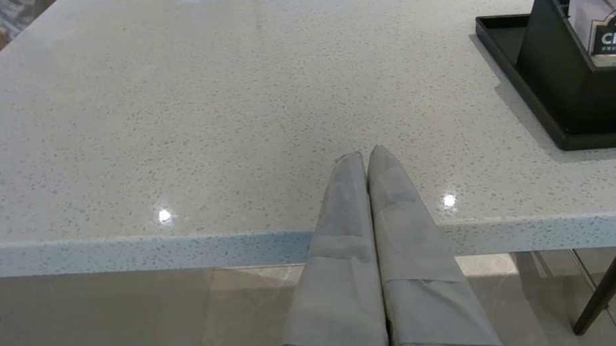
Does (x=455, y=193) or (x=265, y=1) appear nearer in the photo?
(x=455, y=193)

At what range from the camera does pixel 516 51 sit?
0.495m

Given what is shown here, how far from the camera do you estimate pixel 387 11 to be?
1.983ft

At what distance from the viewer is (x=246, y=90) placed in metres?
0.463

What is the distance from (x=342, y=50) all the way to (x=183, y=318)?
0.816m

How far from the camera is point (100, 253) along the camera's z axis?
1.078 feet

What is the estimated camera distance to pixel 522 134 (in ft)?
1.261

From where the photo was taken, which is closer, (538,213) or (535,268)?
(538,213)

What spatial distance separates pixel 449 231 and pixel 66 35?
0.557m

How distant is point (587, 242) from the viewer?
12.72 inches

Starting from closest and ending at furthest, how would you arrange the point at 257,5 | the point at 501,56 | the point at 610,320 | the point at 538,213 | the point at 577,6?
the point at 538,213 < the point at 577,6 < the point at 501,56 < the point at 257,5 < the point at 610,320

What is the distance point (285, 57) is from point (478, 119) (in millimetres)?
234

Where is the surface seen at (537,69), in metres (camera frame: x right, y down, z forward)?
(0.219, -0.098, 0.410)

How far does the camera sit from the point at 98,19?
63.2cm

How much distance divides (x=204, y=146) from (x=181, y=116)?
0.191 ft

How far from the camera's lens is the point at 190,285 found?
1.136m

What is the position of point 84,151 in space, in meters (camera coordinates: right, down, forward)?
(-0.201, -0.019, 0.401)

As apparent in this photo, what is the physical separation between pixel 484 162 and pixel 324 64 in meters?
0.222

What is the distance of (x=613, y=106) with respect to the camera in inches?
13.91

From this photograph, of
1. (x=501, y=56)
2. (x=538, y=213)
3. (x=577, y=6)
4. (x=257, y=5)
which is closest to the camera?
(x=538, y=213)

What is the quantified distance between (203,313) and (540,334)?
0.938 meters

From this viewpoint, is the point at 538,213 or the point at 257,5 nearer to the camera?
the point at 538,213

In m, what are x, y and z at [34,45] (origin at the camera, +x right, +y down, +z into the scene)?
(-0.350, -0.164, 0.578)
